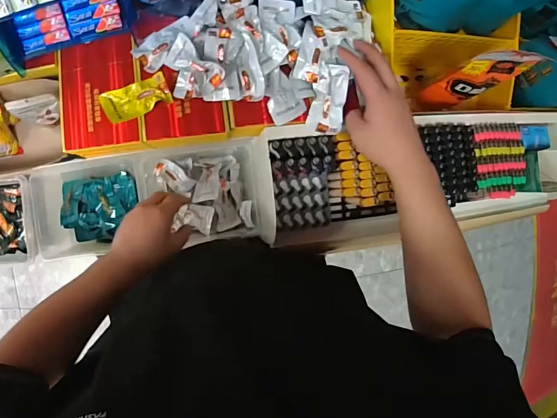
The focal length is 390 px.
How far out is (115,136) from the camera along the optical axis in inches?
17.66

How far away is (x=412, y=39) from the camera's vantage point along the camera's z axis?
0.484 m

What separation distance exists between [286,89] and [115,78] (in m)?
0.219

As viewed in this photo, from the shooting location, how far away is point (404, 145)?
411 mm

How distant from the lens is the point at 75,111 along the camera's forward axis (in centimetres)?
43.7

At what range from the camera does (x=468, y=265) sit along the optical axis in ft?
1.258

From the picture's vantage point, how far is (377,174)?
0.498 metres

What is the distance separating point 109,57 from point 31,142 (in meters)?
0.203

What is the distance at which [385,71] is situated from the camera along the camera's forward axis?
0.428 metres

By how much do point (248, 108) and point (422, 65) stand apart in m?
0.327

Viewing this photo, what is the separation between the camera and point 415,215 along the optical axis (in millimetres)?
397

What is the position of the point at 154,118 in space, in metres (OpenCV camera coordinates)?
(-0.152, -0.115, 0.461)

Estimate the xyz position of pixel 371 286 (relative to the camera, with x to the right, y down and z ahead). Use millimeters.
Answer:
(375, 294, 1479)

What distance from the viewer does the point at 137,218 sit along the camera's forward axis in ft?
1.534

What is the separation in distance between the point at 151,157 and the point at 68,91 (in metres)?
0.187

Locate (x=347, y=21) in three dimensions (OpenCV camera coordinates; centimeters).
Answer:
(10.3, -23.8, 46.3)
